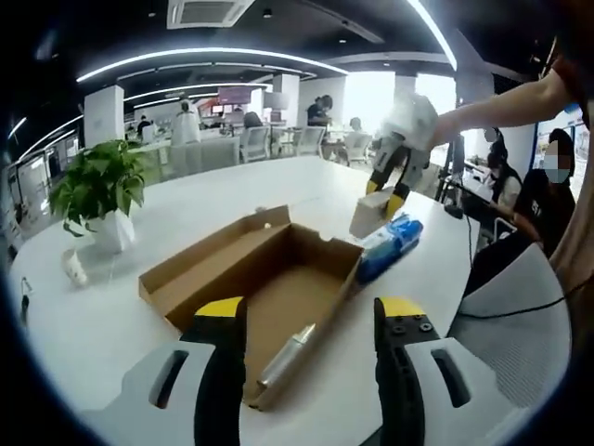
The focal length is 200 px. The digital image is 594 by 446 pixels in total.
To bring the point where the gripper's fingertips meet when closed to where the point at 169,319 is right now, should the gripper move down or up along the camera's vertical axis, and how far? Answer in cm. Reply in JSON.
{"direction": "down", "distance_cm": 7.9}

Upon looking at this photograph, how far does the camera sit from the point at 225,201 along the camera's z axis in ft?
2.170

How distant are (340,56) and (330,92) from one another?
4.766 ft

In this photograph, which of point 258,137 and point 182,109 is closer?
point 182,109

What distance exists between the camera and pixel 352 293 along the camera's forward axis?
0.346 meters

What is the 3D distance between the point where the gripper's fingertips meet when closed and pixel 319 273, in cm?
26.8

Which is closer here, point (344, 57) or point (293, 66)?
point (344, 57)

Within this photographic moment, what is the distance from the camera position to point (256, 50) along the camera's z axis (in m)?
3.252

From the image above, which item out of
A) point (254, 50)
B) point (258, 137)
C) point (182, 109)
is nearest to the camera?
point (182, 109)

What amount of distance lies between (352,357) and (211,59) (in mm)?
5703

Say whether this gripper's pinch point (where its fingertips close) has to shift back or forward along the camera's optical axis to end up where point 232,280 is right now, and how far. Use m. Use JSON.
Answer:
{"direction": "forward", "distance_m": 0.156}

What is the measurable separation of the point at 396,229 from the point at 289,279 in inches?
10.79

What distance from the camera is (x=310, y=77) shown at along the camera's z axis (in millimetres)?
5477

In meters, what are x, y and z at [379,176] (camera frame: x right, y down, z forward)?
(0.122, -0.066, 0.307)

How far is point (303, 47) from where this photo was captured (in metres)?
3.642

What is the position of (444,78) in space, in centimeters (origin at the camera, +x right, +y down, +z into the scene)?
(337.5, -334.5, 297.6)

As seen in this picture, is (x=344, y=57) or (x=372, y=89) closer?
(x=344, y=57)

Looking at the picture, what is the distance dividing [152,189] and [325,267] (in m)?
0.916

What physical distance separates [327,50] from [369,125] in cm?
243.3

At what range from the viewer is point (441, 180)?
916 millimetres

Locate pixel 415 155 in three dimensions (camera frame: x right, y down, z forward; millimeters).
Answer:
(170, -93, 260)

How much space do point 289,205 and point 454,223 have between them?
63.9 centimetres

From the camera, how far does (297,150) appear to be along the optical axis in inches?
106.10

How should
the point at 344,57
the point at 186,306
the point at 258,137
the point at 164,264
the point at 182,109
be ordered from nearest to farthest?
1. the point at 186,306
2. the point at 164,264
3. the point at 182,109
4. the point at 258,137
5. the point at 344,57

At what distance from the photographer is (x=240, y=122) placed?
3023 millimetres

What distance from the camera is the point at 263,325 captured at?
0.273 metres

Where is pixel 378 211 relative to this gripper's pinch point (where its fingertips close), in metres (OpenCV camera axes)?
(0.110, -0.057, 0.153)
